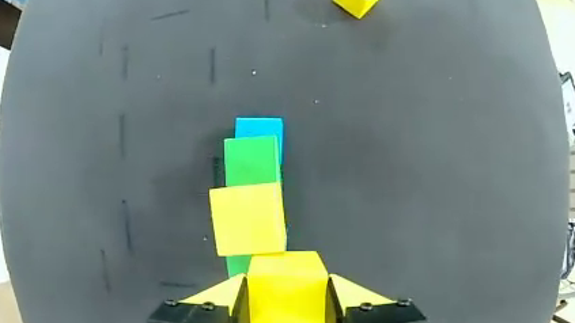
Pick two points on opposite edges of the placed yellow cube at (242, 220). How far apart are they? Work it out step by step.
Physical size: about 3.1 cm
Endpoints: (213, 223), (283, 216)
Size in pixels = sqrt((283 - 213)^2 + (223 - 216)^2) = 70 px
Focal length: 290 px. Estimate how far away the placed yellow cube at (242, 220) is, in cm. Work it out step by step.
Depth = focal length * physical size / size in pixels = 290 * 3.1 / 70 = 12.8 cm
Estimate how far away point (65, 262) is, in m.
0.212
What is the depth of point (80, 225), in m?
0.213
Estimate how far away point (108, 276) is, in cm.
21.2
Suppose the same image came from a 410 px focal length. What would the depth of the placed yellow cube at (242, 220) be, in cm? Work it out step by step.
Depth = focal length * physical size / size in pixels = 410 * 3.1 / 70 = 18.2 cm
